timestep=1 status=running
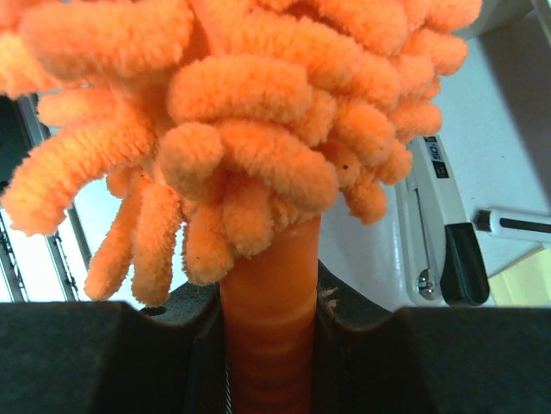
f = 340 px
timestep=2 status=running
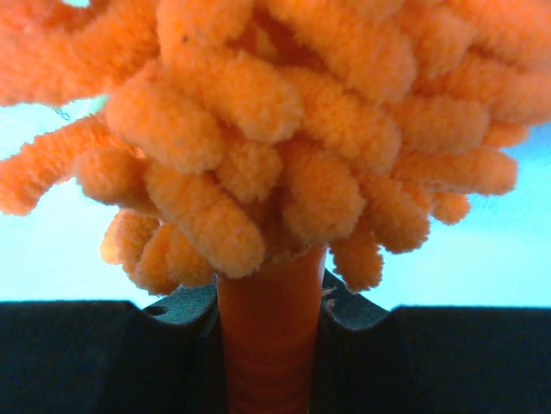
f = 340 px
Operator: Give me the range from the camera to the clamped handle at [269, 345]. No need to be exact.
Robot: 8 cm
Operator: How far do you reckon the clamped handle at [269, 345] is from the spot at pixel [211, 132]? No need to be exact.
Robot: 5 cm
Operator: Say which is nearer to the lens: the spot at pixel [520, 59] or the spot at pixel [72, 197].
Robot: The spot at pixel [520, 59]
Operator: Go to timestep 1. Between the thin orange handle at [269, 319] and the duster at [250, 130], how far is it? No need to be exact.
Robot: 4 cm
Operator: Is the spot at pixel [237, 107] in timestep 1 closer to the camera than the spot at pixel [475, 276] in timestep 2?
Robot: Yes
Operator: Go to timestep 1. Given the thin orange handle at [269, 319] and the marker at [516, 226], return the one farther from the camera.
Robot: The marker
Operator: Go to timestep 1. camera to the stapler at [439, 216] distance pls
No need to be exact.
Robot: 27 cm
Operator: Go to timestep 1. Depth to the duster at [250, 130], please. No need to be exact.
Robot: 5 cm
